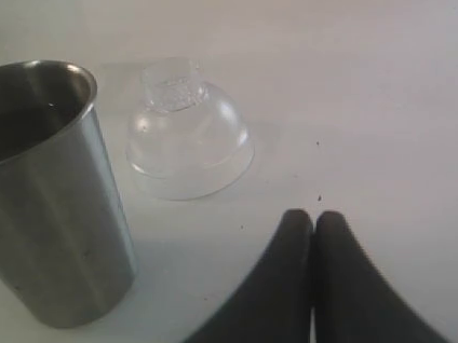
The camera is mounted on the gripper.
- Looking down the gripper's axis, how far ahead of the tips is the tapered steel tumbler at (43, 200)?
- 108 millimeters
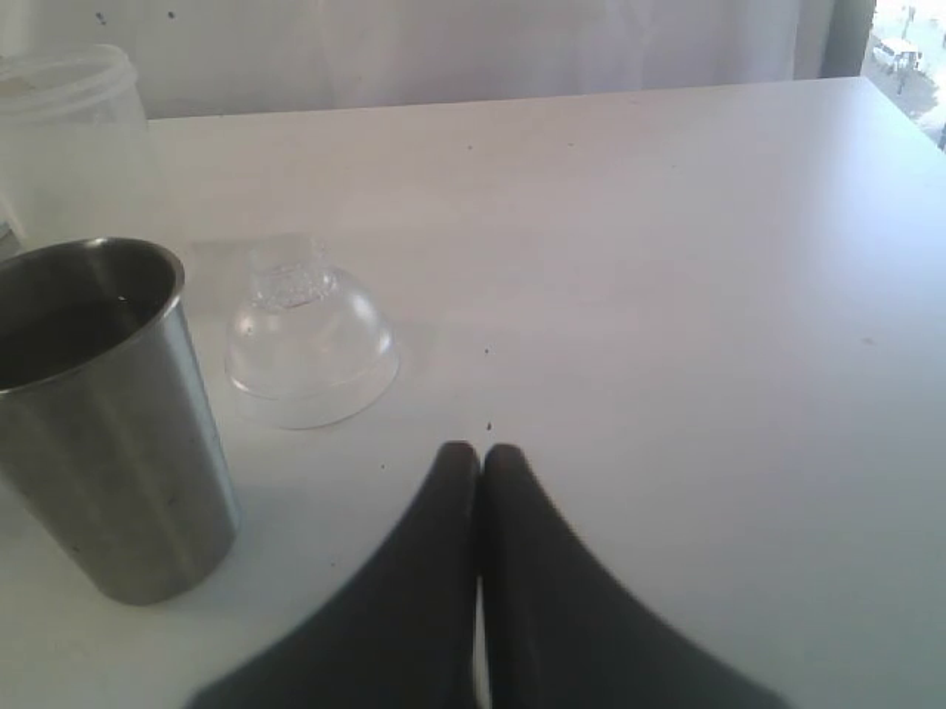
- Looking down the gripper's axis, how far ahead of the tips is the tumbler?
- 105 millimeters
